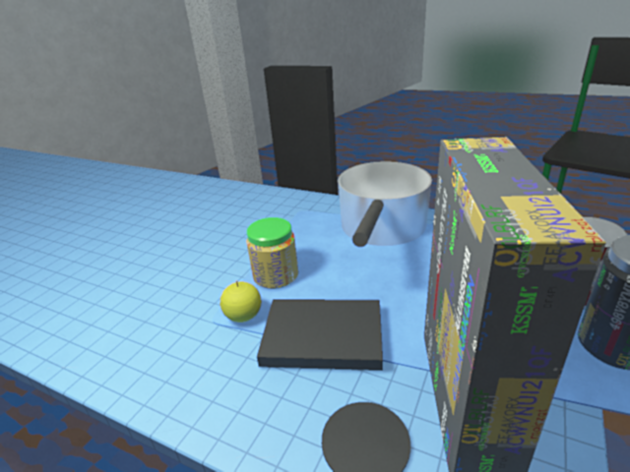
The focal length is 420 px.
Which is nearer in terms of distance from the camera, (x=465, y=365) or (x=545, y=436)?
(x=465, y=365)

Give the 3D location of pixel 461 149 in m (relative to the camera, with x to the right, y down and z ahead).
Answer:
(0.136, -0.080, 0.390)

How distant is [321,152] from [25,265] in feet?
3.957

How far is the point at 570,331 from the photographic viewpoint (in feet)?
0.933

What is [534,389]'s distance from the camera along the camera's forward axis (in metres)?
0.316

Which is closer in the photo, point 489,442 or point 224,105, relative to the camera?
point 489,442

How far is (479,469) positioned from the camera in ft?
1.230

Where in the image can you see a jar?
(272, 253)

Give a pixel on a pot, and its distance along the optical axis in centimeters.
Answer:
(396, 212), 71.7 centimeters

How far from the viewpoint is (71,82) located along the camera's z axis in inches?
88.45

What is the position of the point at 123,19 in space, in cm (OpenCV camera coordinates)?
(-107.7, -122.0, 235.4)

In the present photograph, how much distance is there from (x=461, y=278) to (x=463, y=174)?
85 millimetres

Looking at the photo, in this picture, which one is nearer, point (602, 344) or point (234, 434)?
point (234, 434)

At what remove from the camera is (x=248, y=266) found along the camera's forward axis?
732 millimetres

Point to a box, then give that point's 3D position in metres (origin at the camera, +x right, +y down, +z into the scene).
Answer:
(322, 334), at (0.010, 0.129, 0.546)

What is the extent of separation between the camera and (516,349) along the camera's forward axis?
29.7 cm

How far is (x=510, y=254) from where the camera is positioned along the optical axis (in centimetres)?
25.7

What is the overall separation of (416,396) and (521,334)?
22.8 cm

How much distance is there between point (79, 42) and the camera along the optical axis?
2222mm

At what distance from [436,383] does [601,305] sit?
8.29 inches
